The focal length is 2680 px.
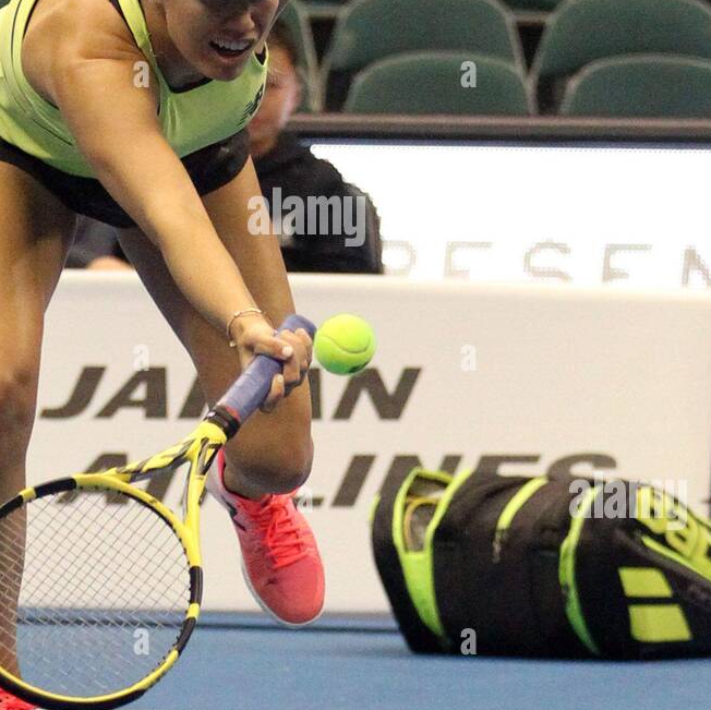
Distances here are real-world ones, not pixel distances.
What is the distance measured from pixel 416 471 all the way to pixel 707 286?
157 cm

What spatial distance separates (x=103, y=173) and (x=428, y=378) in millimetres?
3411

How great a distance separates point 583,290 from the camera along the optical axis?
772cm

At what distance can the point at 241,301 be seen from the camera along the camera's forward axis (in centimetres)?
421

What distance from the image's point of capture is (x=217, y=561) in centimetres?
770

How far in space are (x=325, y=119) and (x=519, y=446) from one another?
1.54 meters

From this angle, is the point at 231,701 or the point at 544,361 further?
the point at 544,361

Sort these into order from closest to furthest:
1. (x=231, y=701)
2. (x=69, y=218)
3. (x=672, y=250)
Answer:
(x=69, y=218) < (x=231, y=701) < (x=672, y=250)

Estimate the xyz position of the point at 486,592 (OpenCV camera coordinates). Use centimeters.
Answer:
(34, 62, 702)

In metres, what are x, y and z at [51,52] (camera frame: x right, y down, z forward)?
(-0.52, -0.51, 4.53)

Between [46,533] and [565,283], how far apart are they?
197 cm

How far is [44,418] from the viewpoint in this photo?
775cm

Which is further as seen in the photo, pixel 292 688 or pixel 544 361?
pixel 544 361

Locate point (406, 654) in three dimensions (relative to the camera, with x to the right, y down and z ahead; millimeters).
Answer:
(135, 798, 7158)

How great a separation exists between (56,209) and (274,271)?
43 cm

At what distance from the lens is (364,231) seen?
25.9 feet

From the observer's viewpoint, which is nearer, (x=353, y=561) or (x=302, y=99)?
(x=353, y=561)

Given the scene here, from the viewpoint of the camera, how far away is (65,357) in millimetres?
7775

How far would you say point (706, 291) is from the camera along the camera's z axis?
7.74 metres

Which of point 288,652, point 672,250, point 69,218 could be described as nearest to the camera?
point 69,218

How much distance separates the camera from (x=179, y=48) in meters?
4.49

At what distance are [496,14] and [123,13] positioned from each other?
5482 millimetres

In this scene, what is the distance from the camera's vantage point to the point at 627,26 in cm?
980
